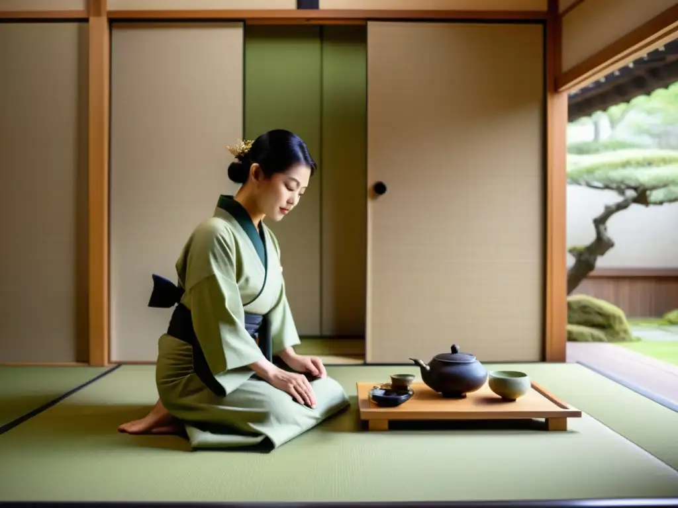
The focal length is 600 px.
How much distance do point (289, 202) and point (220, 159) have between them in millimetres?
1548

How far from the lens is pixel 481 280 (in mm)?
3674

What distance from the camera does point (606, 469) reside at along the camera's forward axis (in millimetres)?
1824

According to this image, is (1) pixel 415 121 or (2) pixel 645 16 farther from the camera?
(1) pixel 415 121

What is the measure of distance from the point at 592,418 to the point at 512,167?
1.75 meters

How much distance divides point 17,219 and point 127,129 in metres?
0.87

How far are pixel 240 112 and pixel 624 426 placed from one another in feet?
8.69

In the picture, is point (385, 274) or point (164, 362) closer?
point (164, 362)

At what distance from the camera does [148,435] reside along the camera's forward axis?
2174 mm

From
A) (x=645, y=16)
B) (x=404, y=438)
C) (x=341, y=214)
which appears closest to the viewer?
(x=404, y=438)

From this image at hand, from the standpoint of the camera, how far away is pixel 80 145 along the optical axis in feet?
12.0

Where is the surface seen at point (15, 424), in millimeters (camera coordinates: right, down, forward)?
(-1254, 664, 2314)

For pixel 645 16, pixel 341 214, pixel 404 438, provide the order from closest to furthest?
pixel 404 438 → pixel 645 16 → pixel 341 214

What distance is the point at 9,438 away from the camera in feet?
7.01

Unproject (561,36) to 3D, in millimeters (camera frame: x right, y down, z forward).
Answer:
(1354, -1330, 3639)

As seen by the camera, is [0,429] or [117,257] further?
[117,257]

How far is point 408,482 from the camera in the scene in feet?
5.61

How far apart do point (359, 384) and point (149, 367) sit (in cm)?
150

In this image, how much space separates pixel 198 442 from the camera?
2.00 meters

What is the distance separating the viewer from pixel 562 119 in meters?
3.69

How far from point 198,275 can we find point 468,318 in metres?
2.07

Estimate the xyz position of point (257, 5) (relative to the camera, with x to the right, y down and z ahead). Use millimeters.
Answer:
(-494, -1501, 3605)

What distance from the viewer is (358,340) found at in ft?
15.3
